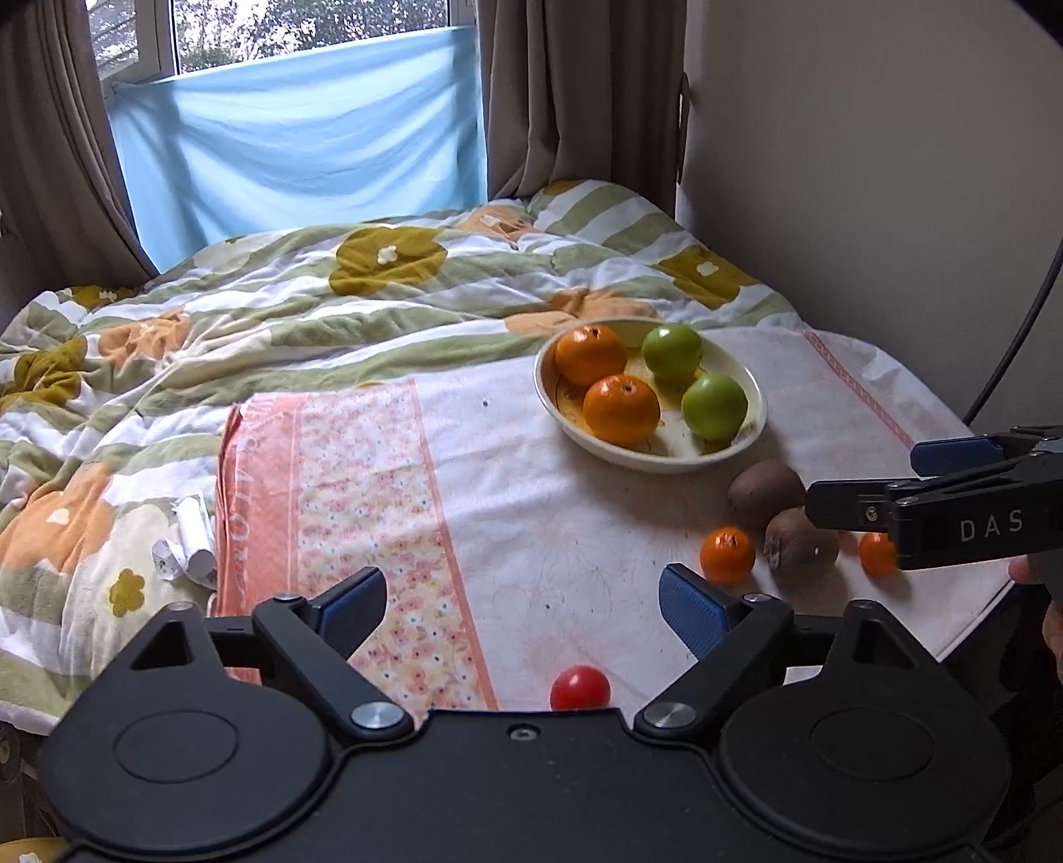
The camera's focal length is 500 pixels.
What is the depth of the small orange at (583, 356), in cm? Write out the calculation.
True size ≈ 6.0 cm
Edges: (557, 367), (622, 341)
Apparent size = √((622 - 557)² + (367 - 341)²) = 70 px
Depth = focal length × true size / apparent size = 500 × 6.0 / 70 = 42.9 cm
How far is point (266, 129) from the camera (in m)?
1.090
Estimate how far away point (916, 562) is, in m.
0.104
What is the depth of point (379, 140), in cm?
124.5
